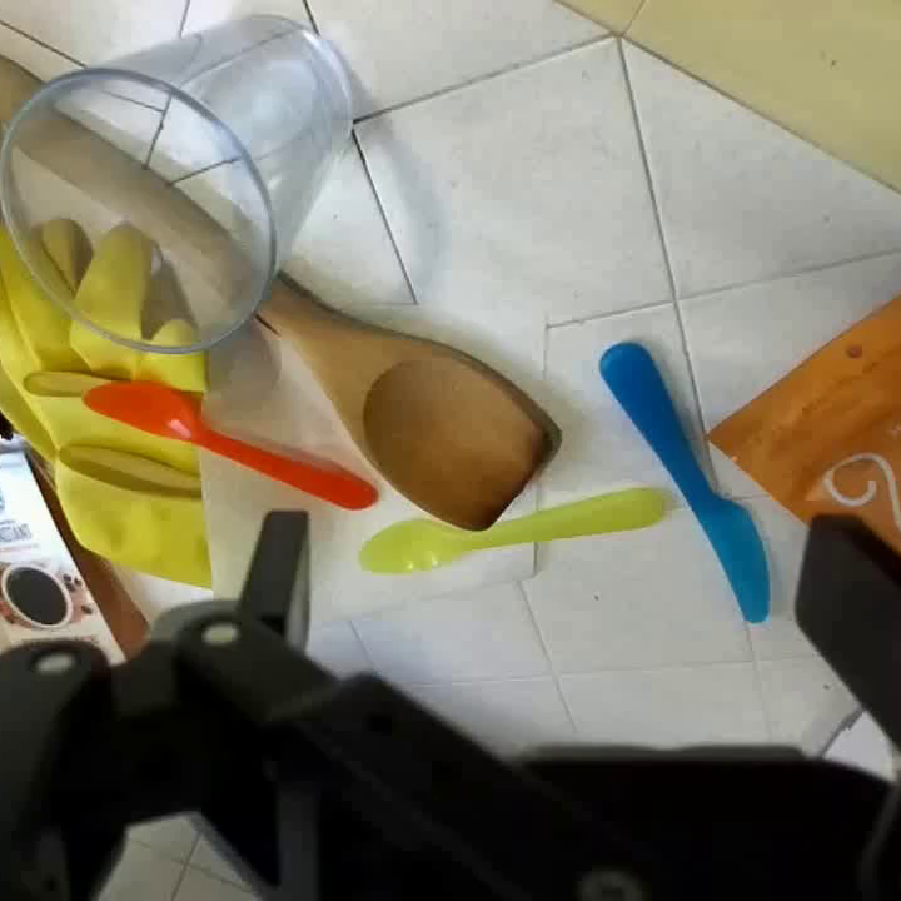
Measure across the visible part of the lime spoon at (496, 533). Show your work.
Actual span ≈ 16.3 cm
Edges: (358, 553), (674, 509)
Apparent span = √((674 − 358)² + (553 − 509)²) = 319 px
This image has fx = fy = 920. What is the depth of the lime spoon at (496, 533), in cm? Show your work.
Depth = focal length × actual span ÷ apparent span = 920 × 16.3 ÷ 319 = 47.0 cm
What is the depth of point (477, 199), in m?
0.379
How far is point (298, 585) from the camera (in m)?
0.134
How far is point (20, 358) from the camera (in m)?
0.422
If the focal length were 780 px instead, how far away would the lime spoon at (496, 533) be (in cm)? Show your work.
Depth = focal length × actual span ÷ apparent span = 780 × 16.3 ÷ 319 = 39.9 cm
